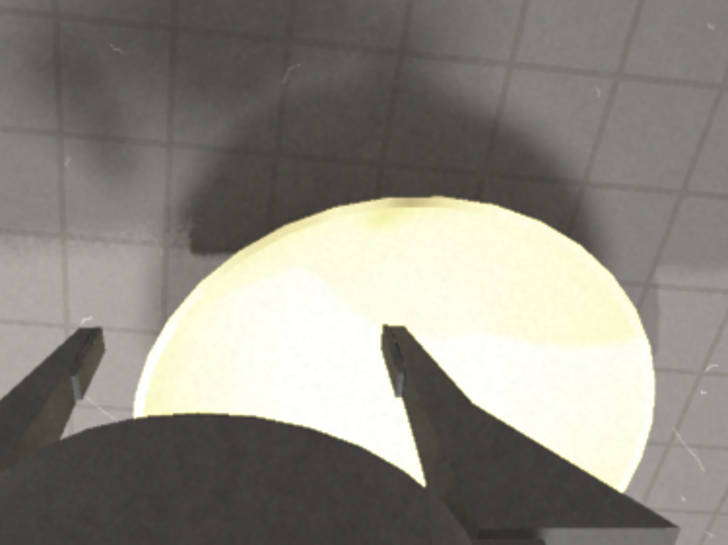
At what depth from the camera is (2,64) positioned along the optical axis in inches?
7.15

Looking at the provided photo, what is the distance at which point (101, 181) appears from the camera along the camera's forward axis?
202mm

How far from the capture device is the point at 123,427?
2.78 inches

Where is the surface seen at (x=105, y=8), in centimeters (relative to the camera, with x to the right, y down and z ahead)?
(-8.2, -8.4, 18.2)

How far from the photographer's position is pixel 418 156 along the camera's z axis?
8.65 inches

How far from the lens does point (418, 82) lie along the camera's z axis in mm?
209

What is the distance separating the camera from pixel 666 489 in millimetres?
305

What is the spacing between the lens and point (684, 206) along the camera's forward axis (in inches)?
9.69

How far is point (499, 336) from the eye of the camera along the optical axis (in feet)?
0.810

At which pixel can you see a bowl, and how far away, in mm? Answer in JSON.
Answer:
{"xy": [457, 297], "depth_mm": 240}
